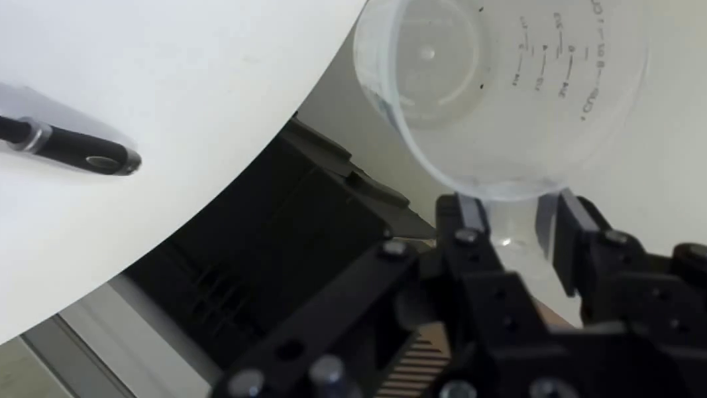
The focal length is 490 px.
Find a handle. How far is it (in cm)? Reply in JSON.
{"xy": [91, 153], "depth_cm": 37.3}
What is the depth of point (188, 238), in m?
0.853
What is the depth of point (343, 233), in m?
0.870
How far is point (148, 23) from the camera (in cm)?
37.2
